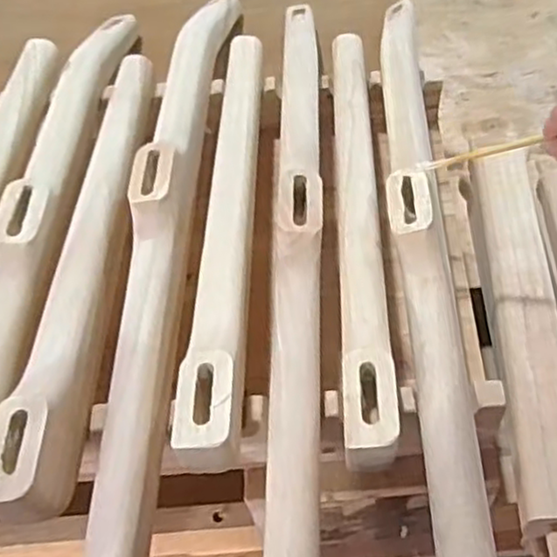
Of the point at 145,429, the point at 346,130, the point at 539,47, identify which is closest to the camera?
the point at 145,429

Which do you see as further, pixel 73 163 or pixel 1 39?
pixel 1 39

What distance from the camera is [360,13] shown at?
32.49 inches

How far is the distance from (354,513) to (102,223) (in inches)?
11.70

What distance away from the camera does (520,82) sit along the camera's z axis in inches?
36.43

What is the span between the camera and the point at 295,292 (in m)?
0.480

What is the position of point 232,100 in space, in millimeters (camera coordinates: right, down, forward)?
(-39, -156, 619)

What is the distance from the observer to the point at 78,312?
0.486 meters

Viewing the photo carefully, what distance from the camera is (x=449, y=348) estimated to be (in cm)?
44.2

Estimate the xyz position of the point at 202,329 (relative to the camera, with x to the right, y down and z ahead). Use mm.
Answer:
(-48, 32, 462)

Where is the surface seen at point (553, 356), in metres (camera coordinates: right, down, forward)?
(0.208, 0.059, 0.511)

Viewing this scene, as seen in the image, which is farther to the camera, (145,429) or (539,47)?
(539,47)

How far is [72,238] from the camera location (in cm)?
53.6

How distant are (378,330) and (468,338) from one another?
0.120m

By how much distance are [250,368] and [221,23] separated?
406 mm

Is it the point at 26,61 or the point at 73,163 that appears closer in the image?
the point at 73,163

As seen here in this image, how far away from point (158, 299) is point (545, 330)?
291 millimetres

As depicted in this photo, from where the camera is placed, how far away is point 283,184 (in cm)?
51.9

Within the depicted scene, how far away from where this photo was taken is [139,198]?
20.63 inches

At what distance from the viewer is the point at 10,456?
1.364 feet

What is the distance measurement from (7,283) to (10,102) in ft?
0.688

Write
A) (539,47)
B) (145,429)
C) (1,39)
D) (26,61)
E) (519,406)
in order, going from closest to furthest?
(145,429), (519,406), (26,61), (1,39), (539,47)

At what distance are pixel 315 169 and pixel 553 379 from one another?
0.783ft
